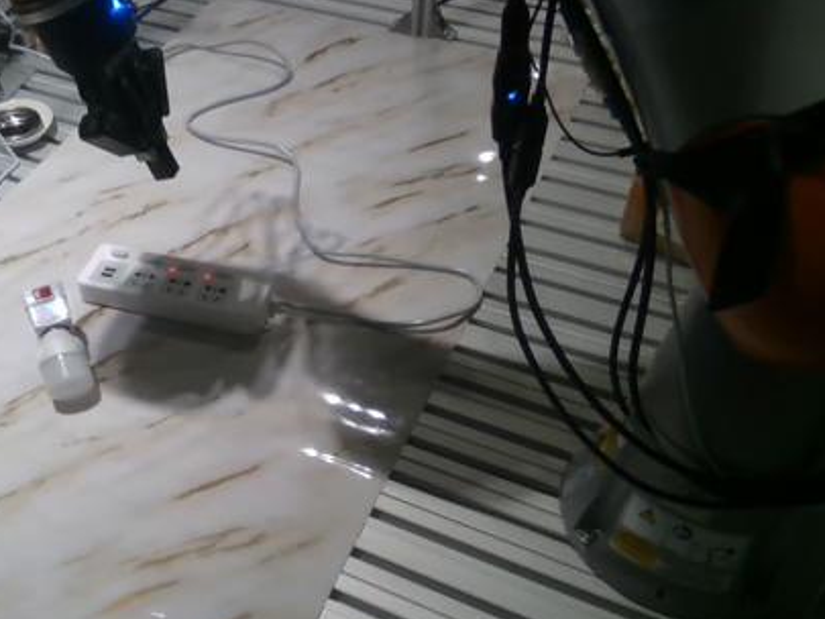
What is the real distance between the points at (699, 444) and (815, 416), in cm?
7.8
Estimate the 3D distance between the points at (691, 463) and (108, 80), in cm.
53.9
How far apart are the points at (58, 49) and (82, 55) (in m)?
0.021
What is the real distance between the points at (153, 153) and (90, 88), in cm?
8.6
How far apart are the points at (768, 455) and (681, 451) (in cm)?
5.6
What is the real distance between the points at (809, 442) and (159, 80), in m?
0.591
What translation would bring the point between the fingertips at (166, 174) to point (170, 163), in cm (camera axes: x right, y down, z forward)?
0.4, -0.8, -0.4
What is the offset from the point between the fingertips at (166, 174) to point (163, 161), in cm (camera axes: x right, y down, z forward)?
0.1, -0.6, -2.2
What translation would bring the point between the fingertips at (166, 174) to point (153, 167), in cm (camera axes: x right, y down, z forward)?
-0.8, -0.1, -2.3
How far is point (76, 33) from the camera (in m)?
0.727
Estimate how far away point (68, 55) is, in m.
0.742
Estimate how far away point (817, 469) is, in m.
0.660
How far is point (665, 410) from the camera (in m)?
0.683
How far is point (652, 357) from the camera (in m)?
0.702
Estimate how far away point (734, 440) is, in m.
0.656
